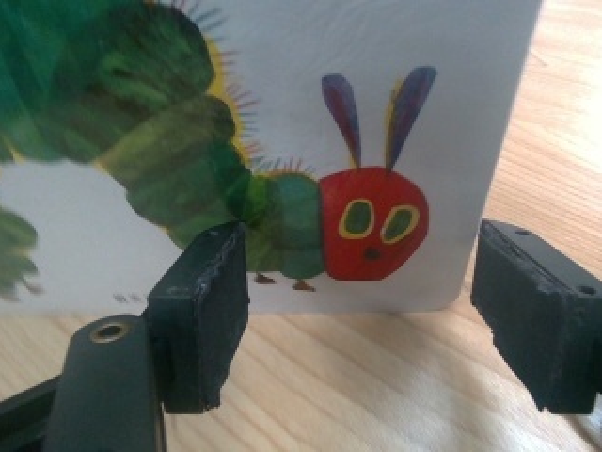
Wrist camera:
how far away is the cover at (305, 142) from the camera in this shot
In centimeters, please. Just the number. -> 7.8
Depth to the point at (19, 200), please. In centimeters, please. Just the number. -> 9.5
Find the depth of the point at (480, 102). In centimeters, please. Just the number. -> 7.0
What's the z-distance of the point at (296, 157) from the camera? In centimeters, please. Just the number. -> 8.1
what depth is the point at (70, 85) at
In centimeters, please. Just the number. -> 8.7
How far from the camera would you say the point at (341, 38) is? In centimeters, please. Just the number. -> 6.4
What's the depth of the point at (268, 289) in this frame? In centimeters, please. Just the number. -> 11.8
